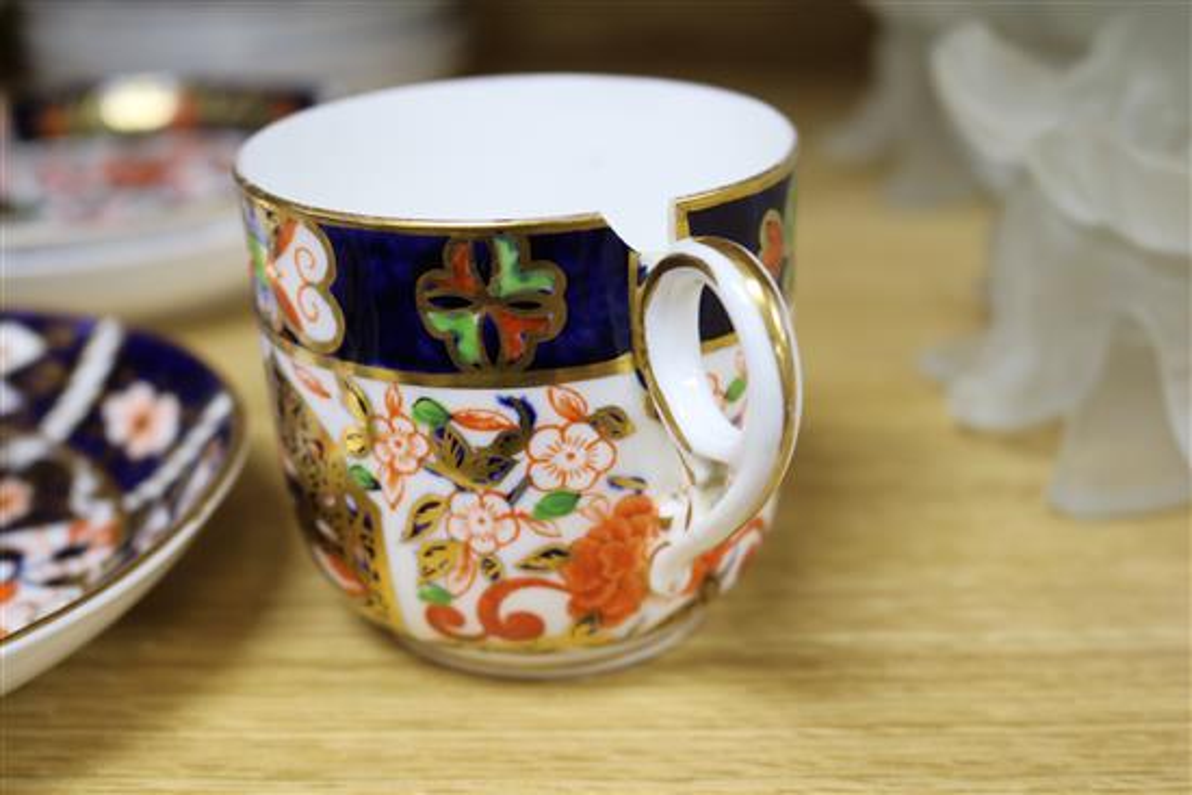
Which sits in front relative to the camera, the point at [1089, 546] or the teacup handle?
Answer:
teacup handle
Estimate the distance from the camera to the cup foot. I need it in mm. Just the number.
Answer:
258
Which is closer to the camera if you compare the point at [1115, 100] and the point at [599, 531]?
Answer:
point at [599, 531]
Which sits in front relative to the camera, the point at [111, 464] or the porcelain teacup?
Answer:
porcelain teacup
